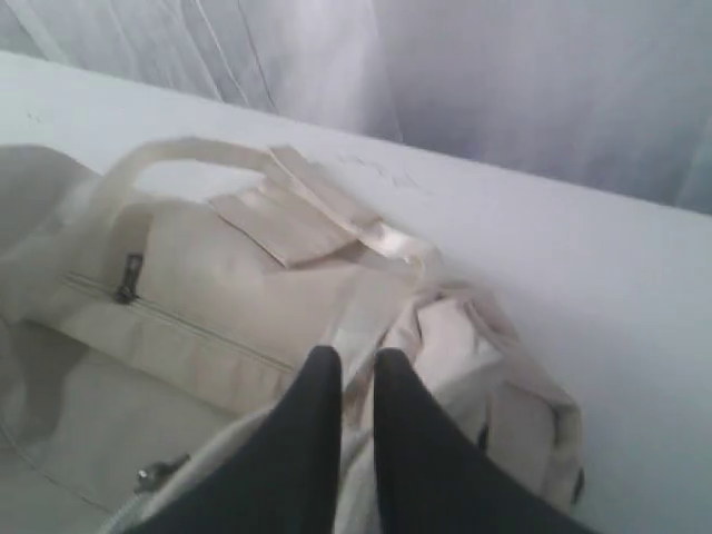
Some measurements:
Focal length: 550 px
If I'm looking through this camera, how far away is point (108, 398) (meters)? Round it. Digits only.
0.31
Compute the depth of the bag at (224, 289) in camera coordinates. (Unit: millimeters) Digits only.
317
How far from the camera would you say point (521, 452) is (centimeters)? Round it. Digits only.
24
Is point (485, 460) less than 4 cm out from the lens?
No.
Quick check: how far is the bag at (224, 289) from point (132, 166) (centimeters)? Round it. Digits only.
12
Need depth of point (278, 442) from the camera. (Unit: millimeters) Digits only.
80
